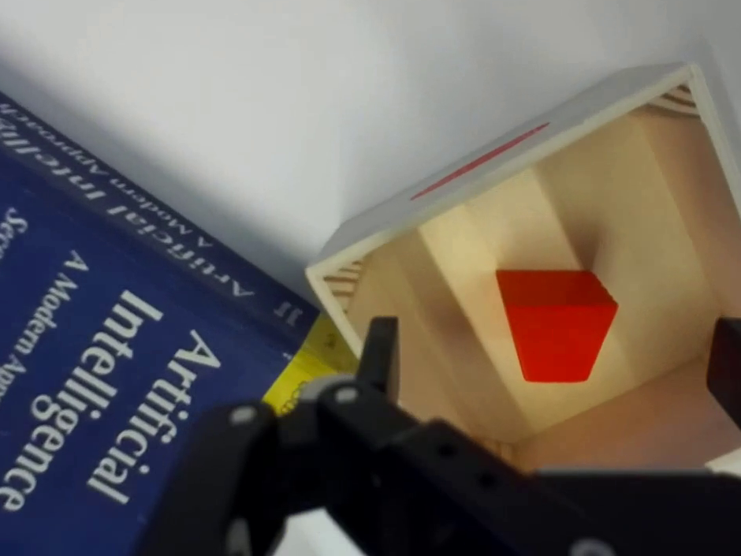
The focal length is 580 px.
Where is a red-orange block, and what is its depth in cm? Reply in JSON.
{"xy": [557, 335], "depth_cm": 22.0}
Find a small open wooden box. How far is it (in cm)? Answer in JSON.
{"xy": [629, 185], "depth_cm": 23.5}
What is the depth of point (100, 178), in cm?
21.4
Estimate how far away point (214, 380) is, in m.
0.205
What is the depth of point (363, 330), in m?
0.188
